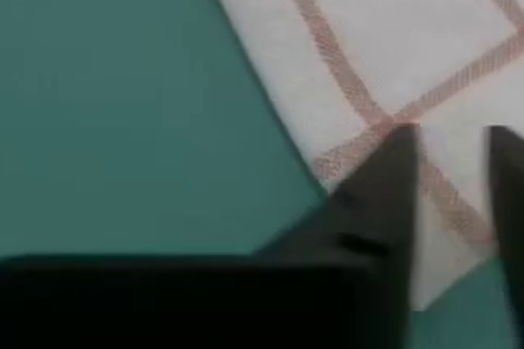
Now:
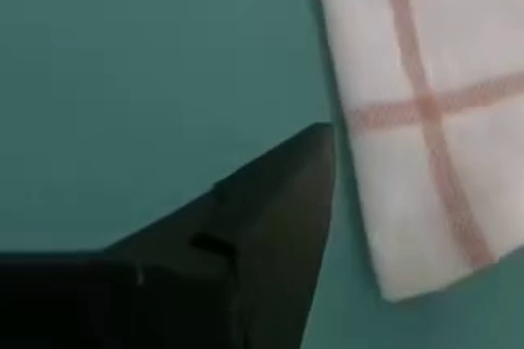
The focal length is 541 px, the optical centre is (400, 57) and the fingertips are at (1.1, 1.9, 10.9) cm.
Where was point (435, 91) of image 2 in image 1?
[391, 114]
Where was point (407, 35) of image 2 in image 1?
[348, 79]
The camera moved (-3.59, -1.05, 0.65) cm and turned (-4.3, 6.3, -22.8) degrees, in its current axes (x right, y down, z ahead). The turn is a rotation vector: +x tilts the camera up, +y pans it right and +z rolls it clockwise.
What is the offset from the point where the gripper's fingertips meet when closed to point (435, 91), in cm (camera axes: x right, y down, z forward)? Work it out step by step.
In image 1: (391, 114)
Lens distortion: small
Corrected for the turn = (391, 114) rotated by (4.3, -6.3, 22.8) degrees = (319, 55)
Parallax in x = 319 − 435 = -116 px
Pixels from centre = 319 − 400 = -81 px
Depth = (focal length × move right − pixels from centre × move ahead) ÷ parallax = (541 × (-3.59) − (-81) × 0.65) ÷ (-116) = (-1942.19 − (-52.65)) ÷ (-116) = -1889.54 ÷ (-116) = 16.3 cm
Right of the camera = (x − centre x) × depth ÷ focal length = (435 − 400) × 16.3 ÷ 541 = 1.1 cm
Down from the camera = (y − centre y) × depth ÷ focal length = (91 − 57) × 16.3 ÷ 541 = 1.0 cm
Offset = (right, down, depth) − fingertips = (1.1, 1.0, 16.3) − (1.1, 1.9, 10.9) = (0.0, -0.9, 5.4) cm
Between the fingers? no
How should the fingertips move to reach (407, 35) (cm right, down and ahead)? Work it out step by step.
In image 1: (348, 79)
Lens distortion: small
Corrected for the turn = (348, 79) rotated by (4.3, -6.3, 22.8) degrees = (292, 5)
Parallax in x = 292 − 407 = -115 px
Pixels from centre = 292 − 400 = -108 px
Depth = (focal length × move right − pixels from centre × move ahead) ÷ parallax = (541 × (-3.59) − (-108) × 0.65) ÷ (-115) = (-1942.19 − (-70.2)) ÷ (-115) = -1871.99 ÷ (-115) = 16.3 cm
Right of the camera = (x − centre x) × depth ÷ focal length = (407 − 400) × 16.3 ÷ 541 = 0.2 cm
Down from the camera = (y − centre y) × depth ÷ focal length = (35 − 57) × 16.3 ÷ 541 = -0.7 cm
Offset = (right, down, depth) − fingertips = (0.2, -0.7, 16.3) − (1.1, 1.9, 10.9) = (-0.9, -2.6, 5.4) cm
Between the fingers? no
